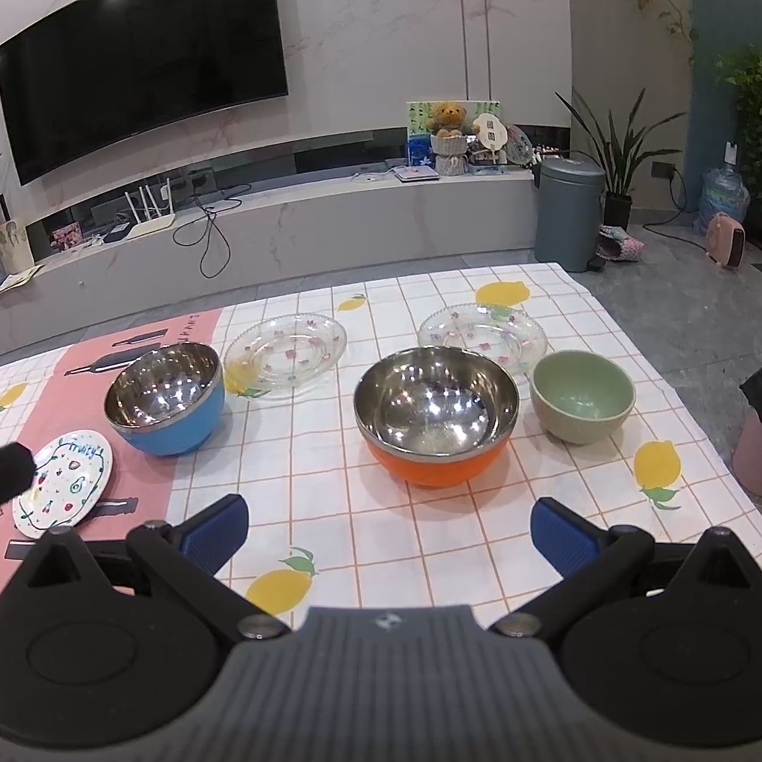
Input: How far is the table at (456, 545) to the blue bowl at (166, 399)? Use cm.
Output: 30.9 cm
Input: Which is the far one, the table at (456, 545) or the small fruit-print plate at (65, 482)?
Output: the small fruit-print plate
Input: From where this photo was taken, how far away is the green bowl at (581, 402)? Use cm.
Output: 38.9 cm
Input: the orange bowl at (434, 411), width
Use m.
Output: 0.121 m
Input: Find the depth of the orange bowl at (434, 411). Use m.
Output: 0.359 m
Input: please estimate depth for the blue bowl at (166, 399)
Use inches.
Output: 15.9 in
